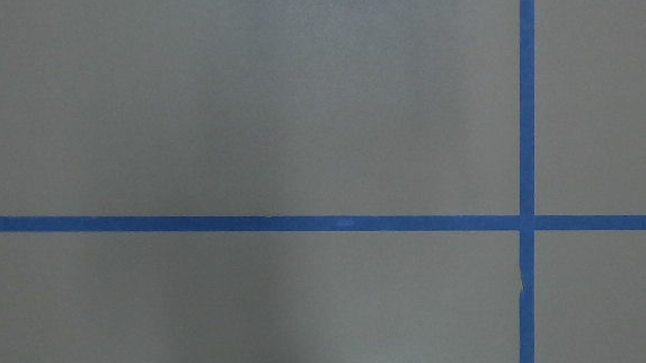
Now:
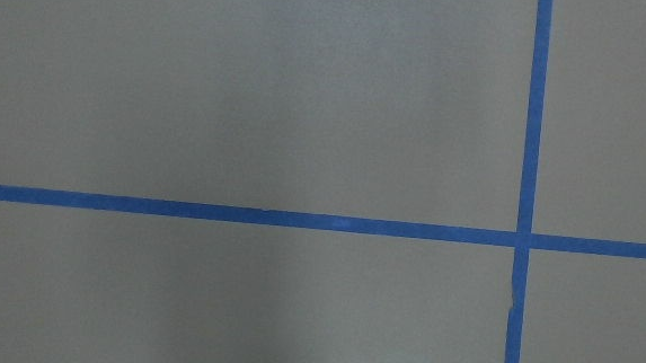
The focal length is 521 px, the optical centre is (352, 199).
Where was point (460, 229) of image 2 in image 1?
[463, 217]
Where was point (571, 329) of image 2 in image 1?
[582, 307]
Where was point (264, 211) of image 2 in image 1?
[267, 218]
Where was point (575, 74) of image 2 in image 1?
[563, 54]
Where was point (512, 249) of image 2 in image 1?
[517, 233]
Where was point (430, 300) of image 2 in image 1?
[440, 291]
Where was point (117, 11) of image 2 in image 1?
[105, 34]
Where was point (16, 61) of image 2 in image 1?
[10, 93]
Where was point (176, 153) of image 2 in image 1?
[175, 169]
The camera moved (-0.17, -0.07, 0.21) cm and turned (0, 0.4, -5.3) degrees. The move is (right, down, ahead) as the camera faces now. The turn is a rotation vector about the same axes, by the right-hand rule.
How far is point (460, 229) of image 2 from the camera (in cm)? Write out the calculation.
Same point in image 1: (463, 217)
Lens distortion: small
Corrected for the turn = (463, 217) rotated by (0, -0.4, 5.3) degrees = (457, 227)
Parallax in x = 457 - 460 = -3 px, too small to triangulate
Estimated depth: about 34.2 cm
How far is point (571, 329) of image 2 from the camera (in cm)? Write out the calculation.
Same point in image 1: (582, 307)
Lens distortion: small
Corrected for the turn = (582, 307) rotated by (0, -0.4, 5.3) degrees = (567, 327)
Parallax in x = 567 - 571 = -4 px, too small to triangulate
Estimated depth: about 34.6 cm
